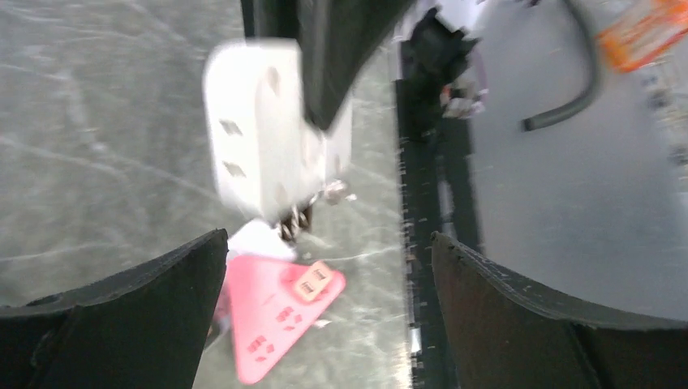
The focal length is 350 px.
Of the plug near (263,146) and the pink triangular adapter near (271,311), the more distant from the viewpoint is the pink triangular adapter.
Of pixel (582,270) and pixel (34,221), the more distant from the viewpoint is pixel (582,270).
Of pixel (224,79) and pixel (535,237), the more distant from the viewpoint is pixel (535,237).
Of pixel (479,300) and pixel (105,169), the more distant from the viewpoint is pixel (105,169).
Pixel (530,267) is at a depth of fifty-one centimetres.
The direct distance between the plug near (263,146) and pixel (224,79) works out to two centimetres.
